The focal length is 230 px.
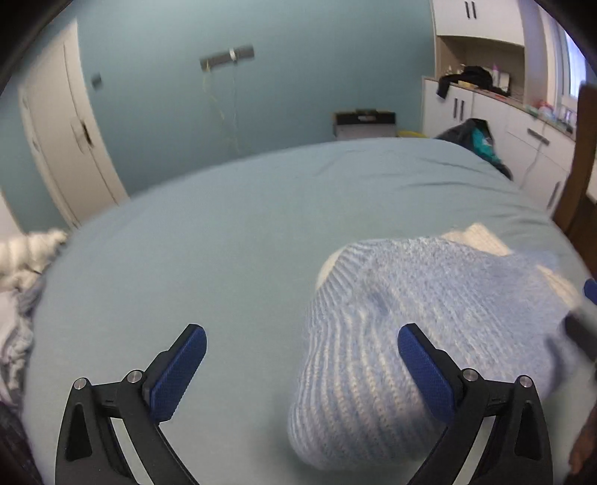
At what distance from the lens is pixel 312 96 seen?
1.28 metres

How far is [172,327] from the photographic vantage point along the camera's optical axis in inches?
11.61

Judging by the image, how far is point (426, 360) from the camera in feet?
0.26

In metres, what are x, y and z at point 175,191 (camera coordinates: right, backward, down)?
(-0.386, -0.616, -0.210)

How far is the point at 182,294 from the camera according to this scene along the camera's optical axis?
336 millimetres

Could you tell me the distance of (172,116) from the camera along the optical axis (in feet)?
3.99

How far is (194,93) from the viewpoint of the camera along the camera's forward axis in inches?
45.13

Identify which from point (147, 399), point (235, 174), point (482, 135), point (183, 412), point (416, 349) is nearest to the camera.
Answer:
point (147, 399)

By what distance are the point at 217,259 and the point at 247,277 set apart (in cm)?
7.7

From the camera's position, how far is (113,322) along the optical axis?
0.30m

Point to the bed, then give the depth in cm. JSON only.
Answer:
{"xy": [243, 224], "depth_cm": 44.0}

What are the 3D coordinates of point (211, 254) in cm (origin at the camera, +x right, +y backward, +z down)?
(-16.1, -39.2, -1.0)

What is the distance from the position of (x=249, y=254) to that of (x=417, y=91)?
181.9 cm

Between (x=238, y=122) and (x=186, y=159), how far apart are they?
0.47 m

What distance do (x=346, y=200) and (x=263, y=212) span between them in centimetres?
16.9

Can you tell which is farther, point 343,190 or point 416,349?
point 343,190

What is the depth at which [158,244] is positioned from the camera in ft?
1.43

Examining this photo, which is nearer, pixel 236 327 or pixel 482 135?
pixel 236 327
